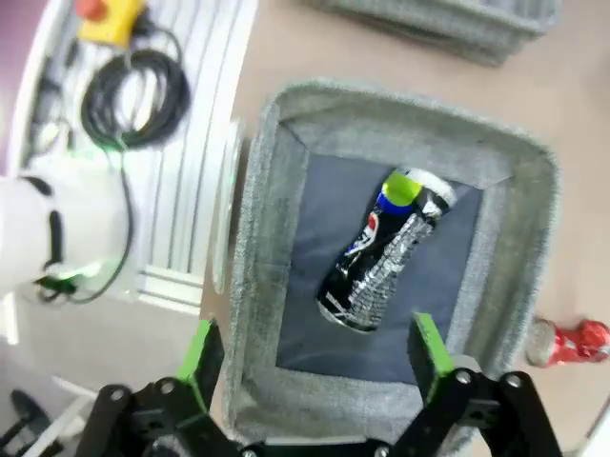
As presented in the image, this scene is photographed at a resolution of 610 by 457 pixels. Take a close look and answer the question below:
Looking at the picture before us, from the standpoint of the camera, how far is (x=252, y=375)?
11.93 inches

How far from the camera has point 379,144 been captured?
0.901 feet

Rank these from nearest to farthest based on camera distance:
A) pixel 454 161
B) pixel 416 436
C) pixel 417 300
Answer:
1. pixel 416 436
2. pixel 454 161
3. pixel 417 300

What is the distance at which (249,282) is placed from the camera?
0.253 meters

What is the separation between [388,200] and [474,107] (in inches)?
5.25

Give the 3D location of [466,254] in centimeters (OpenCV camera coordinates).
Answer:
(14.7, 1.7, 29.2)

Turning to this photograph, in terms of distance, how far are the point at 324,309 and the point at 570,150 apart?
11.91 inches

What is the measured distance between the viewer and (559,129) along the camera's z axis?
275mm

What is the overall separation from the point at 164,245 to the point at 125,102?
209 millimetres

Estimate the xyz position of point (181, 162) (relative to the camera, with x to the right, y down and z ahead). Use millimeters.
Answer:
(-166, -98, 433)

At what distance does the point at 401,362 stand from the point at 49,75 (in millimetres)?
637

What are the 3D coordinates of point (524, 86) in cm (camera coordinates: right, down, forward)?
(21.6, -14.8, 27.0)

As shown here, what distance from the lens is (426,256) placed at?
29.6 cm

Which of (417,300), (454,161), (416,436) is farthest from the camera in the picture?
(417,300)

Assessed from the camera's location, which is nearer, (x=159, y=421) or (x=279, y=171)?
(x=159, y=421)

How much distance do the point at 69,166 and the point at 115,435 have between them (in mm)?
400

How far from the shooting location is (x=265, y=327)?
300mm

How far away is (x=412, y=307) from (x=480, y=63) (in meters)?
0.242

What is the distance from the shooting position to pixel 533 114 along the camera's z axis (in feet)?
0.901

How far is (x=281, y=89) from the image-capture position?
0.658 ft

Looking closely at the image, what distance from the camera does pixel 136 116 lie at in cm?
40.6

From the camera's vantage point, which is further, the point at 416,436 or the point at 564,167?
the point at 564,167

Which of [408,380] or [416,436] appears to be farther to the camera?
[408,380]
